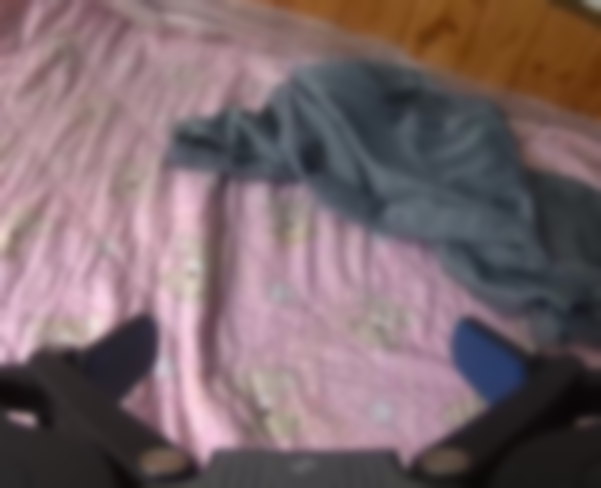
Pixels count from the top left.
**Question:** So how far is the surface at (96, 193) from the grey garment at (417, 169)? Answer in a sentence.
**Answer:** The vector from the surface at (96, 193) to the grey garment at (417, 169) has a length of 32 centimetres.

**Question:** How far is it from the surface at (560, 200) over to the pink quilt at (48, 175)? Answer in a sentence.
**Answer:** The segment joining the surface at (560, 200) and the pink quilt at (48, 175) has a length of 59 centimetres.

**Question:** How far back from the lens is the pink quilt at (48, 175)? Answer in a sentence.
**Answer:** The camera sees the pink quilt at (48, 175) at a depth of 42 centimetres.

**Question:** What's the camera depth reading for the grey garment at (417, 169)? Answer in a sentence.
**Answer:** The grey garment at (417, 169) lies at roughly 48 centimetres from the camera.

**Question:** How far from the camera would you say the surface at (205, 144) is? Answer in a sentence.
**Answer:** The surface at (205, 144) has a depth from the camera of 47 centimetres.

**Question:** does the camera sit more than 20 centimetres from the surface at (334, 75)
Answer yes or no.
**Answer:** Yes.

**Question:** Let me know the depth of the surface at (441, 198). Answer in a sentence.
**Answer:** The surface at (441, 198) lies at roughly 46 centimetres from the camera.

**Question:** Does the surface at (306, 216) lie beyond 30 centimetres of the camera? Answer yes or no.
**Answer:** Yes.

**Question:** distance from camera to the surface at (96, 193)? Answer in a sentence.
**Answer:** The surface at (96, 193) appears at a camera distance of 42 centimetres.

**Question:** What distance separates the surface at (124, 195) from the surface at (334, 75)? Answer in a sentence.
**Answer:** The surface at (124, 195) and the surface at (334, 75) are 26 centimetres apart.

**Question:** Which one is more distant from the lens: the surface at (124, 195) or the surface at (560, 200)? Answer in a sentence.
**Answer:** Of the pair the surface at (124, 195) and the surface at (560, 200), the one farther out is the surface at (560, 200).

